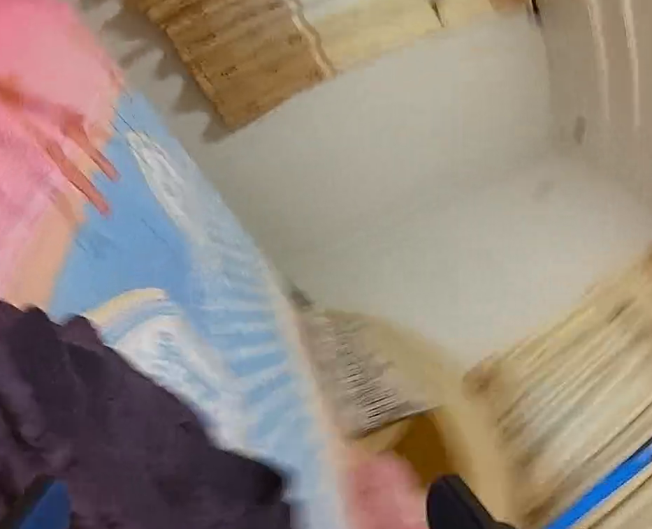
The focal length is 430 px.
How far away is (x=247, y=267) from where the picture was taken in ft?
3.427

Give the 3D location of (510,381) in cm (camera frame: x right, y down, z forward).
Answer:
(77.0, 43.3, 161.3)

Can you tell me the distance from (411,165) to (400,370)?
1304mm

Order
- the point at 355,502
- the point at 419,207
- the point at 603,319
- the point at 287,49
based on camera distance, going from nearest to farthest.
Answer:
the point at 355,502, the point at 603,319, the point at 287,49, the point at 419,207

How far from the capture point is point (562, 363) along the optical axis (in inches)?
60.61

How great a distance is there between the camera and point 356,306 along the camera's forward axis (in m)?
2.280

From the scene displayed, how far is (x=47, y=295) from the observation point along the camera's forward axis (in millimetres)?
280

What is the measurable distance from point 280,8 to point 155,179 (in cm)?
148.8

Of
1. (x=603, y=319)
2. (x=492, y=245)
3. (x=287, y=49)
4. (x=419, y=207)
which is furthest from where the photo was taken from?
(x=419, y=207)

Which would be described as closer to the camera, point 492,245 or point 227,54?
point 227,54

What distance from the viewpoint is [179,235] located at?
66.6cm

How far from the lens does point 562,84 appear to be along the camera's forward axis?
237.9 centimetres

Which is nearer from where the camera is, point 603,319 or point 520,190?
point 603,319

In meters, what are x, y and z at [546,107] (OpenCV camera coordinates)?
(1.480, -1.104, 2.474)

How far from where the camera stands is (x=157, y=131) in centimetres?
86.1

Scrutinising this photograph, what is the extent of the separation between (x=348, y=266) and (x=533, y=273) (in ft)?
3.440

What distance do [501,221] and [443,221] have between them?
1.142ft

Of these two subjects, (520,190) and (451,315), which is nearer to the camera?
(451,315)

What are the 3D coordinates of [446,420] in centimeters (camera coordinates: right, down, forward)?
(50.7, 60.2, 162.4)

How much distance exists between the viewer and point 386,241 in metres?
2.550

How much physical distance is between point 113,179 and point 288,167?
1.832 m

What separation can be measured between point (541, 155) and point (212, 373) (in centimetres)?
278.2

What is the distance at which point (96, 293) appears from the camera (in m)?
0.350
